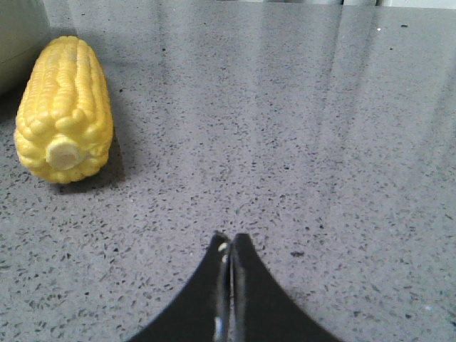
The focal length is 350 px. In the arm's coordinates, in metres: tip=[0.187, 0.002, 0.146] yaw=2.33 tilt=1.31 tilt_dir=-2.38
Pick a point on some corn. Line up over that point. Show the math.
Corn: pixel (66, 108)
Going straight down, the gripper lands at: (233, 320)
Gap right in the picture ≈ -0.080 m
Gap up in the picture ≈ 0.083 m
Picture right, in the arm's axes = (cos(yaw), sin(yaw)) = (cos(2.33), sin(2.33)) = (-0.688, 0.725)
Picture up, in the arm's axes = (-sin(yaw), cos(yaw)) = (-0.725, -0.688)
Move = gap right * picture right + gap up * picture up = -0.080 * (-0.688, 0.725) + 0.083 * (-0.725, -0.688) = (-0.005, -0.115) m
Target = tip + move = (0.187, 0.002) + (-0.005, -0.115) = (0.182, -0.113) m
Length of the move = sqrt((-0.005)^2 + (-0.115)^2) = 0.115 m
Lined up before the move (within 0.02 m)? 0.115 >= 0.02, so no
